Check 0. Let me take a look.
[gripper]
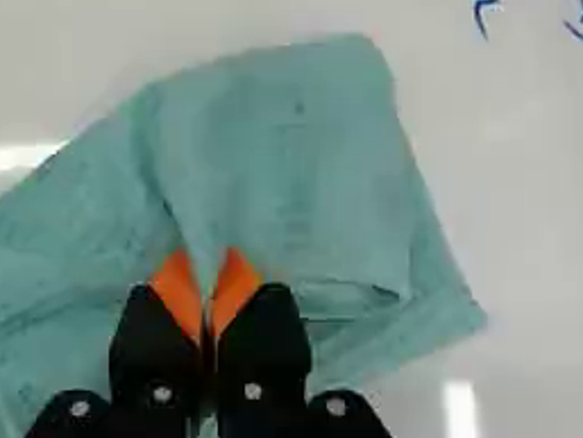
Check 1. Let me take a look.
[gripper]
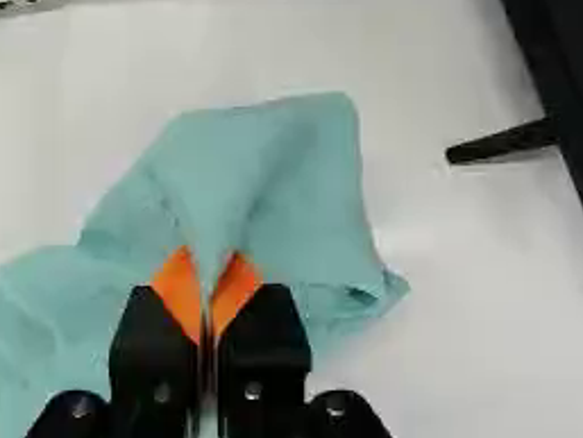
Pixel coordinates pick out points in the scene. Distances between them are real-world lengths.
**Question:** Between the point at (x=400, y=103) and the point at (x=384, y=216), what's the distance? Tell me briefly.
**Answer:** About 7.8 centimetres, straight-line.

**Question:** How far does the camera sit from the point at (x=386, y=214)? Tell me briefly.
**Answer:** Maybe 34.3 centimetres.

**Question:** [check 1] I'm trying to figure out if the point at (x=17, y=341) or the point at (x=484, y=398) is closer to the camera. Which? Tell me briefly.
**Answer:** Looks like the point at (x=17, y=341).

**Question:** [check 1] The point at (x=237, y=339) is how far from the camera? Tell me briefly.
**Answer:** Close to 13.3 centimetres.

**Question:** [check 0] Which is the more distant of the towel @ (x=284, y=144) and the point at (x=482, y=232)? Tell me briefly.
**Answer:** I'd go with the point at (x=482, y=232).

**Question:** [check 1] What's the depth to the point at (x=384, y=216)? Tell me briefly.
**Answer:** The point at (x=384, y=216) sits about 34.2 centimetres away.

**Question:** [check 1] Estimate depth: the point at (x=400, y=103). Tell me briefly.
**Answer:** Depth: 36.4 centimetres.

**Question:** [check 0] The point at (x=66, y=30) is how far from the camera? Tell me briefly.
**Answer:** It's about 21.3 centimetres away.

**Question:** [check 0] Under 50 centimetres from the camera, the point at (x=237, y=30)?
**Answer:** Yes

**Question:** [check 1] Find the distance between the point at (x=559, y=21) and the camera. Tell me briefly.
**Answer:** Looks like 31.0 centimetres.

